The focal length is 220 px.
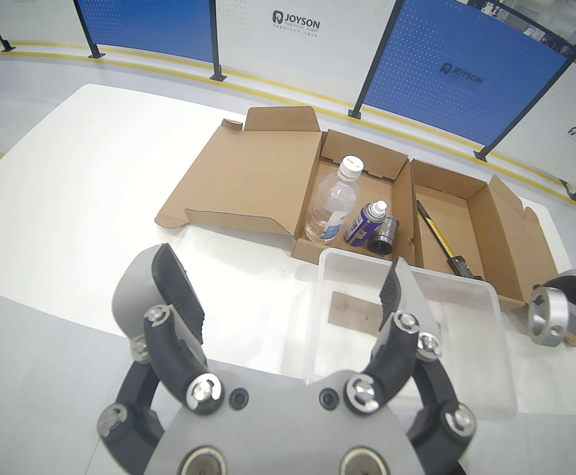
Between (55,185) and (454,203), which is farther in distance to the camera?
(454,203)

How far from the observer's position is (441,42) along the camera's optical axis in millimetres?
1559

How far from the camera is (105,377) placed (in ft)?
0.95

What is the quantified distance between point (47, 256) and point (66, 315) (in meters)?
0.12

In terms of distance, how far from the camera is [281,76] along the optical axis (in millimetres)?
2107

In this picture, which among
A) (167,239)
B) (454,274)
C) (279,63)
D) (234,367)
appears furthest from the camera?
(279,63)

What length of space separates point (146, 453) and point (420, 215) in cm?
60.3

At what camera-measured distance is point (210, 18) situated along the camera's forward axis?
5.830ft

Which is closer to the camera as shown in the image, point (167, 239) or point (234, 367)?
point (234, 367)

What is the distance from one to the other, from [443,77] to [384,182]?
2129 mm

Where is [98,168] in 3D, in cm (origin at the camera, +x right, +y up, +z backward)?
(-41.2, 17.5, -45.4)

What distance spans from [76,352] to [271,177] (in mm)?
437

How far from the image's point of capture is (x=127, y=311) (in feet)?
0.29

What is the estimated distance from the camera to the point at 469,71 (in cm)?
166.0

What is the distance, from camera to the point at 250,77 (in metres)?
2.19

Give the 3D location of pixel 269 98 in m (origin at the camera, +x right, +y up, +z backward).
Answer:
(-0.153, 1.527, -2.161)

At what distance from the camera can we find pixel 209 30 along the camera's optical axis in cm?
186.3
